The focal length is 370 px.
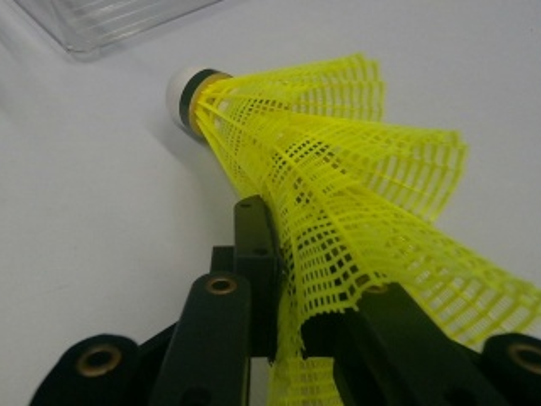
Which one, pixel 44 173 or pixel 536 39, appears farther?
pixel 536 39

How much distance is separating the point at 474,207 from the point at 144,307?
0.424ft

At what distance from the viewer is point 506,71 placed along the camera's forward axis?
0.211m

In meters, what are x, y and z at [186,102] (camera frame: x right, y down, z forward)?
(-0.031, -0.037, 0.131)

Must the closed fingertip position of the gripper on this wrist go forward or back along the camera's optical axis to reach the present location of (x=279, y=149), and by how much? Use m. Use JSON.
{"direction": "back", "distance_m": 0.017}

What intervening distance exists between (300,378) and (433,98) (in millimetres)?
162

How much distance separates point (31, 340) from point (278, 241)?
0.260 ft

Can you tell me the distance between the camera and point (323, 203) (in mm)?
85

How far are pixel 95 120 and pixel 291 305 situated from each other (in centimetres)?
12.5

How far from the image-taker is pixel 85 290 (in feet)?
0.365

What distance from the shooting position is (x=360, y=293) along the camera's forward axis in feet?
0.231

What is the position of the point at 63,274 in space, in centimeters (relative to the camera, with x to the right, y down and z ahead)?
(-6.7, 2.3, 11.3)

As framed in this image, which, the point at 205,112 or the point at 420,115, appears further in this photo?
the point at 420,115

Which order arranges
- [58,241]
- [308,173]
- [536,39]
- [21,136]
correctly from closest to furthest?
[308,173], [58,241], [21,136], [536,39]

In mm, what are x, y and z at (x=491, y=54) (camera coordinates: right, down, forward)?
(126, -85, 219)

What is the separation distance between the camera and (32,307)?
10.6 centimetres

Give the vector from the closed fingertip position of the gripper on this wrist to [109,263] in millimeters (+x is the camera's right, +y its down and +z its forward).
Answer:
(-54, 11, 5)

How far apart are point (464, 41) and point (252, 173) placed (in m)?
0.193

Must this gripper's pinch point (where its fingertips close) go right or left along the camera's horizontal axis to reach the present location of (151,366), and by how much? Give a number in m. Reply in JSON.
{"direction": "left", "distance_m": 0.020}

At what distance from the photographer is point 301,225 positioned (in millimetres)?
82

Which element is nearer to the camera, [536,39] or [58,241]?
[58,241]

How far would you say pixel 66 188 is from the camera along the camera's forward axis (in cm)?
13.2

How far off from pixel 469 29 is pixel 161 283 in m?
0.237

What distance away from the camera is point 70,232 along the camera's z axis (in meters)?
0.122

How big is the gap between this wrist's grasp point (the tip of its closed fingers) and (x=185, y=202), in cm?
4.1

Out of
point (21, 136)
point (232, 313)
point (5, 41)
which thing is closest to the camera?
point (232, 313)

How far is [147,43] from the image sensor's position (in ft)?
0.621
